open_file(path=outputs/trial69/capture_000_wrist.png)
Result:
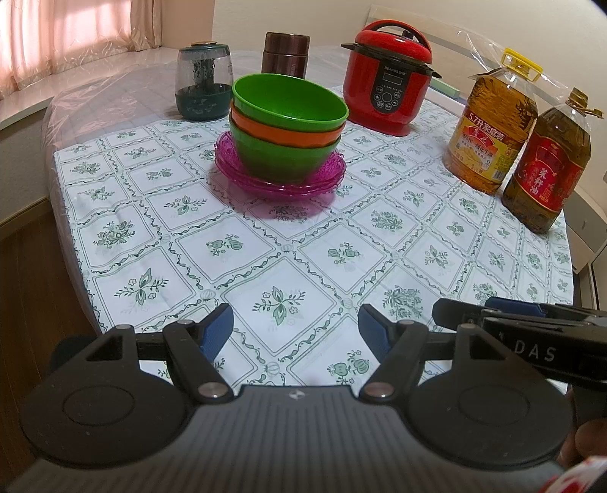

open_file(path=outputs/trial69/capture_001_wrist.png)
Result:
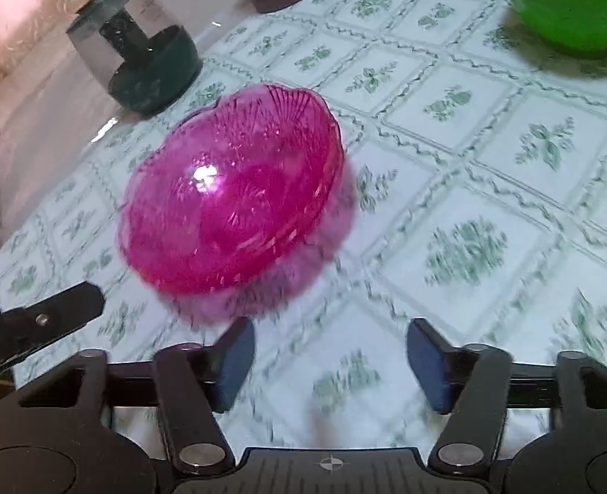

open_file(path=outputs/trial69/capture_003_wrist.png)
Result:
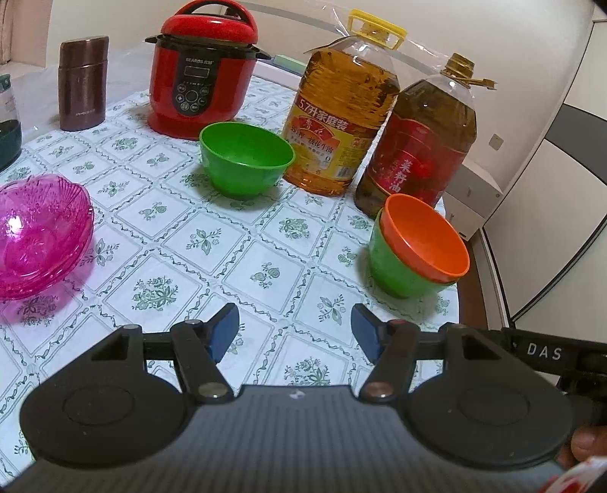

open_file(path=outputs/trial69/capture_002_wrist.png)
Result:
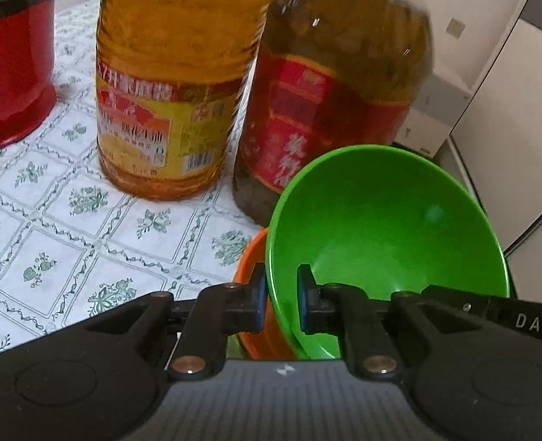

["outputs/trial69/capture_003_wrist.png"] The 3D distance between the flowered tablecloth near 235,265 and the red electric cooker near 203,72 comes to 347 mm.
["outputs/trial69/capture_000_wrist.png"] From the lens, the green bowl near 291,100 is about 379 mm away.
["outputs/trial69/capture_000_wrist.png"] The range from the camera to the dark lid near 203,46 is 445 mm.
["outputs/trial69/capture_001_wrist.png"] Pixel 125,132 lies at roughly 519 mm from the camera.
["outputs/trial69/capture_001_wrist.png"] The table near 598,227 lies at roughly 215 mm from the camera.
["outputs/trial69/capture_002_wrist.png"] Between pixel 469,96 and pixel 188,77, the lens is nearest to pixel 188,77.
